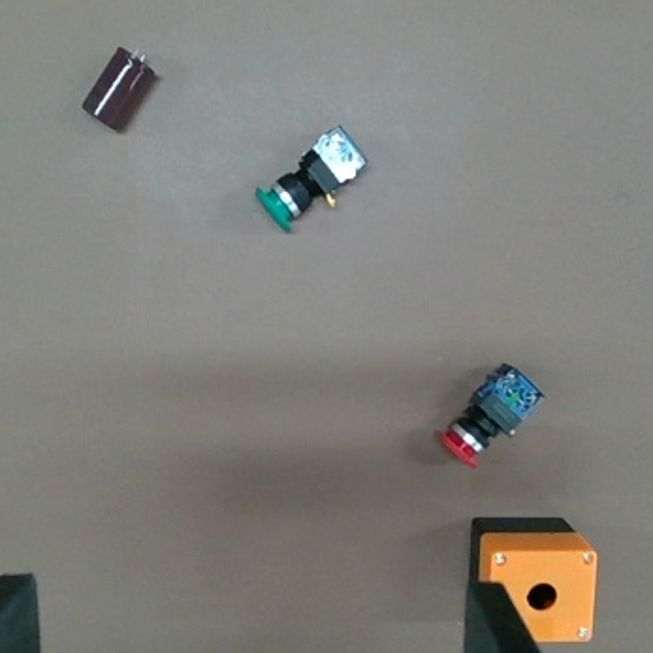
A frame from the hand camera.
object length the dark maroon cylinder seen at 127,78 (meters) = 0.056
